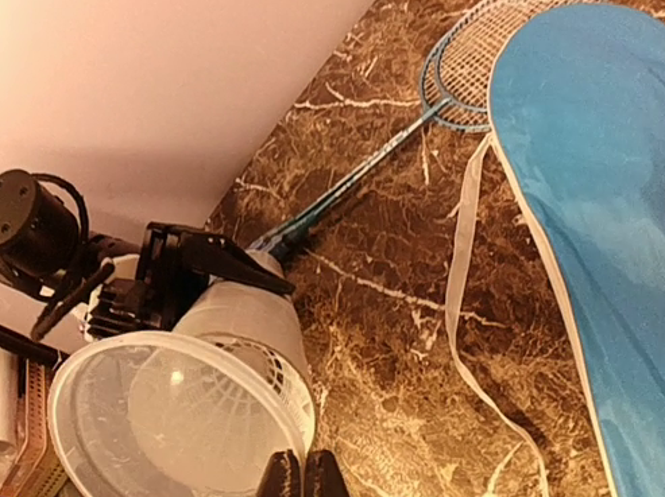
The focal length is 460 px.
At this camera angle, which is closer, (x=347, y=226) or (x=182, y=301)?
(x=182, y=301)

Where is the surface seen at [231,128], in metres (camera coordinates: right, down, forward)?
(-0.173, -0.206, 0.762)

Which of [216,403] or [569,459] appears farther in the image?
[569,459]

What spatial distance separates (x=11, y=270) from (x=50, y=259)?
0.029 metres

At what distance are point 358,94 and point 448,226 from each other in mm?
296

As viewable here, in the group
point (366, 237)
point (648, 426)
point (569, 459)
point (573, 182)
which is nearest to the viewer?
point (648, 426)

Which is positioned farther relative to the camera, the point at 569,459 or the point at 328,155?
the point at 328,155

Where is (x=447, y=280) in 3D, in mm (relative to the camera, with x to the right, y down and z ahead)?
(105, 30, 414)

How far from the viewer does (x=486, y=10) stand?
53.3cm

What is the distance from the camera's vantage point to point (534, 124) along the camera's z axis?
1.237ft

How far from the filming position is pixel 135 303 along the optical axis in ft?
0.710

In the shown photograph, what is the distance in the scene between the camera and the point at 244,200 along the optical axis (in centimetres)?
71.9

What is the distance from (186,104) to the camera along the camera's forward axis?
2.317 feet

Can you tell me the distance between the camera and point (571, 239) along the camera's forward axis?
0.327 meters

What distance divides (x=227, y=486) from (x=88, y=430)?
0.160 feet

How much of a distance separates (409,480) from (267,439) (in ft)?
0.904

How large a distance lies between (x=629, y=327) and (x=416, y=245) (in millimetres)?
231

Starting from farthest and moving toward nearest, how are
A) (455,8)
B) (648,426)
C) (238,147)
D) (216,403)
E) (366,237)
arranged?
(238,147)
(455,8)
(366,237)
(648,426)
(216,403)

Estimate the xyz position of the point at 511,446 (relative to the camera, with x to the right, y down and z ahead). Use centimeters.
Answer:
(13.6, 14.8, 30.8)

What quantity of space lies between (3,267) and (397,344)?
0.331 m

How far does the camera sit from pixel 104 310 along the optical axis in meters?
0.213

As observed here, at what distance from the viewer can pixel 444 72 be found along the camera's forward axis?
20.89 inches

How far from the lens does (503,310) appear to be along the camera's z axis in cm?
36.6
